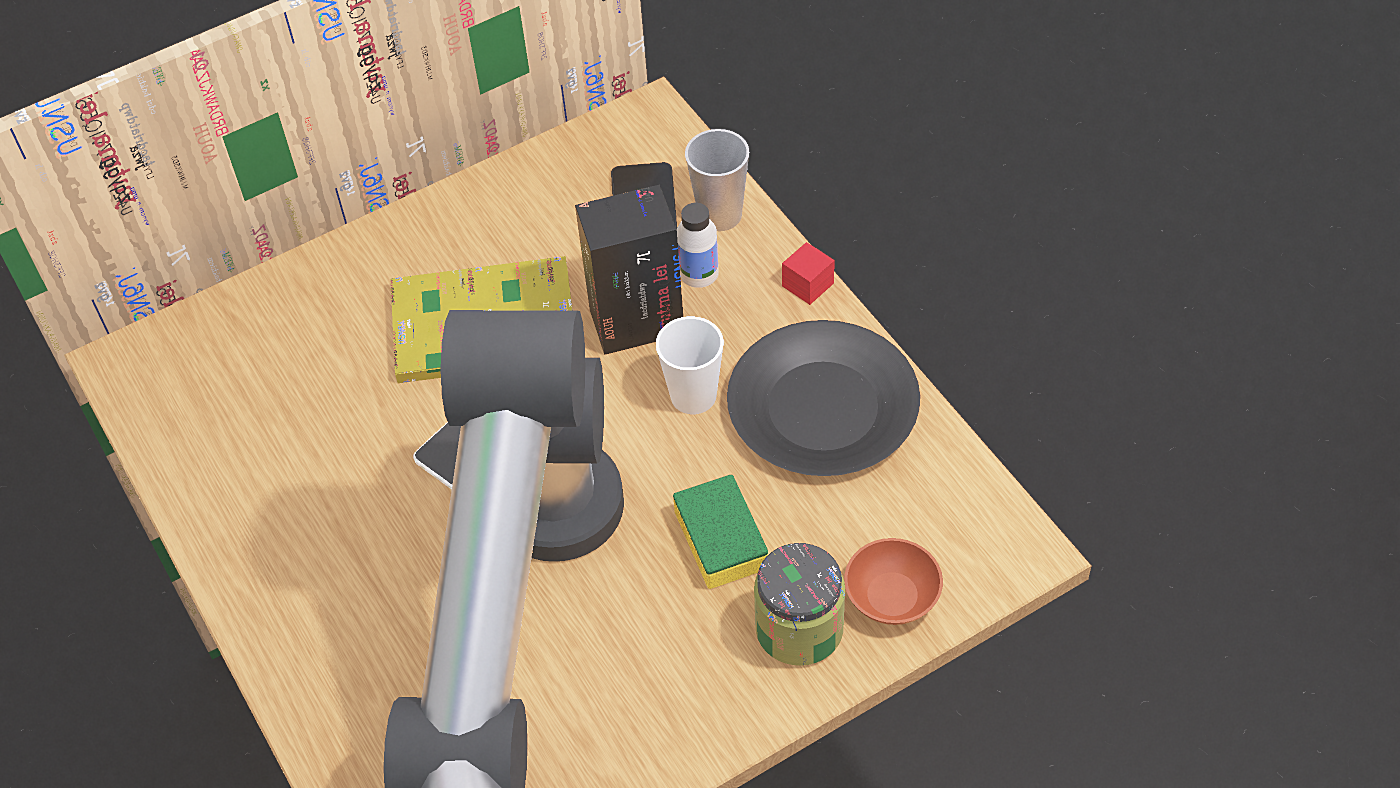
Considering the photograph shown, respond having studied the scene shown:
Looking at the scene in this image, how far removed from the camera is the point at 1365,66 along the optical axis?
3.36 m

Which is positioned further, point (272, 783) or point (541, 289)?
point (272, 783)

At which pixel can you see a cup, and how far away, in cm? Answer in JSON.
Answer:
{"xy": [719, 174], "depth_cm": 206.0}

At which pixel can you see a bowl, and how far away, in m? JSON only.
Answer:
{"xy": [893, 581], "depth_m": 1.865}

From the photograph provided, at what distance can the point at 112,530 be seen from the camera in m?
2.89

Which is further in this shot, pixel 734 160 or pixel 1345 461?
pixel 1345 461

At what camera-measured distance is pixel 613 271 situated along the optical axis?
194.5cm

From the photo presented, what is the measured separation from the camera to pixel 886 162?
327.4 cm

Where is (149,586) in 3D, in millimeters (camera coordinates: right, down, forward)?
(-821, 287, 2832)

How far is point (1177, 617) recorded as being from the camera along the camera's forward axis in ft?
8.95

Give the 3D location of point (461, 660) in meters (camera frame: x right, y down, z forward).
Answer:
(-0.205, 0.229, 1.635)

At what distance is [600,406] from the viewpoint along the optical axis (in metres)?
1.81

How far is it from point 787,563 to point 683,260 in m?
0.44

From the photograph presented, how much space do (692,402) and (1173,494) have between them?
3.745 ft

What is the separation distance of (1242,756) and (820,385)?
0.99 m

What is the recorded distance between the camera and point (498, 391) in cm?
159.4

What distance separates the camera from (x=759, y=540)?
6.114 ft

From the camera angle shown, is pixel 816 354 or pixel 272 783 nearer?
pixel 816 354

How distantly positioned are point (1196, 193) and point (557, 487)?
68.12 inches
